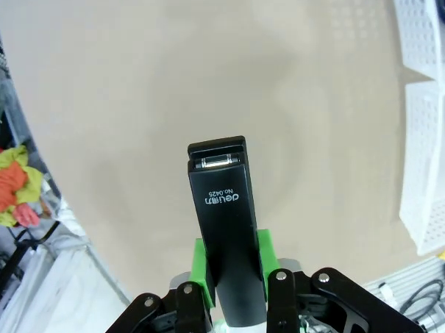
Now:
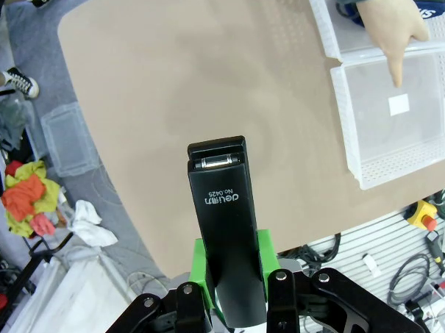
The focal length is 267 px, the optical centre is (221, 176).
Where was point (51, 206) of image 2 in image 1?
[34, 195]
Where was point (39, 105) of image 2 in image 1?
hidden
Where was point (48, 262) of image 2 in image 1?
[35, 249]
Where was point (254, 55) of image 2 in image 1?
[305, 49]
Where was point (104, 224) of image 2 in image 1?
hidden
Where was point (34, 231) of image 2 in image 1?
[17, 222]
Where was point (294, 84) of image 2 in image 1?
[357, 100]
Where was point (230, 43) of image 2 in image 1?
[268, 26]
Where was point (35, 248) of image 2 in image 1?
[20, 237]
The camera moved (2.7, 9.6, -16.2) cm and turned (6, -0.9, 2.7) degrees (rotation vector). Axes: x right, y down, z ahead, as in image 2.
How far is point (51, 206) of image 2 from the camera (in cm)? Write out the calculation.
Match in image 1: (34, 195)
Lens distortion: too large to triangulate
Estimated depth ≈ 129.5 cm
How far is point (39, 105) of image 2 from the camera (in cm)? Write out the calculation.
Match in image 1: hidden, so can't triangulate
Estimated depth ≈ 114.6 cm
